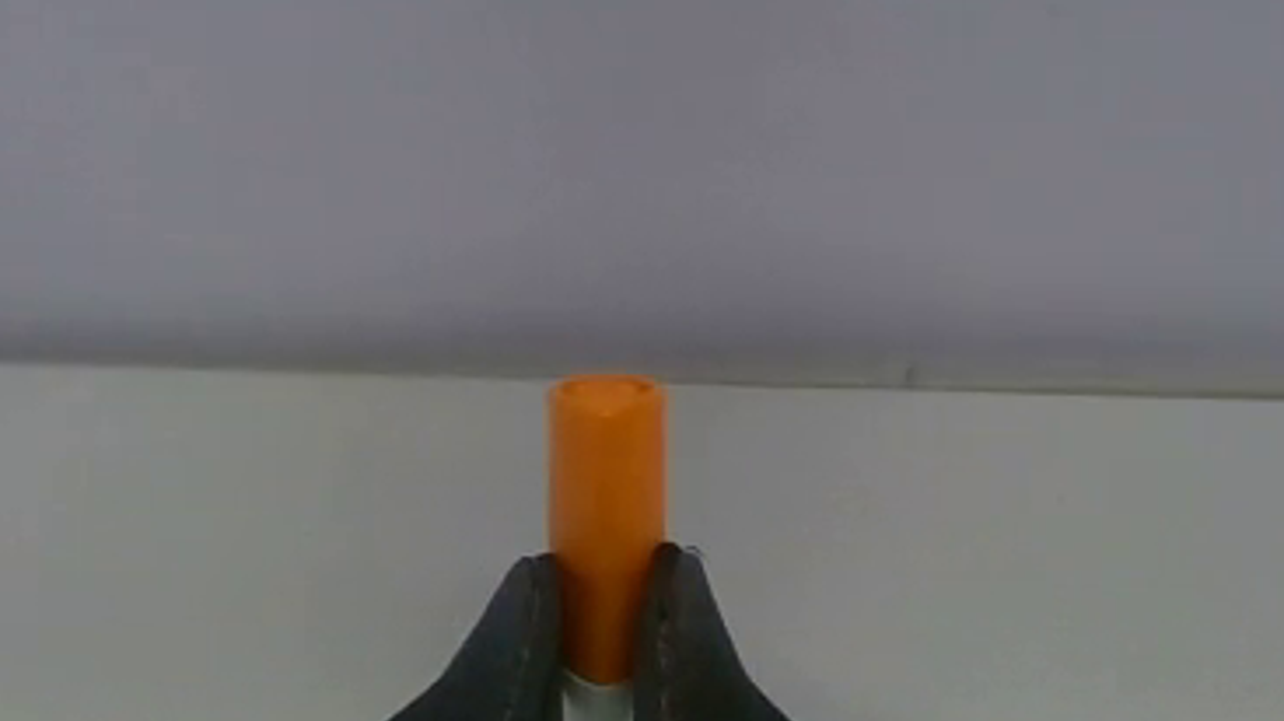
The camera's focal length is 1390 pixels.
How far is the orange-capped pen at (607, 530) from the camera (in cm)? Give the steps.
Real size ≈ 1.2 cm
Opposite edges: (551, 530), (662, 530)
Apparent size = 662 - 551 = 111 px
Depth = focal length * real size / apparent size = 1390 * 1.2 / 111 = 15.0 cm
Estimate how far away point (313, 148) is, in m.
0.36
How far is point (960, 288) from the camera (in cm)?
38.9
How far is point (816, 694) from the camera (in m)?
0.37
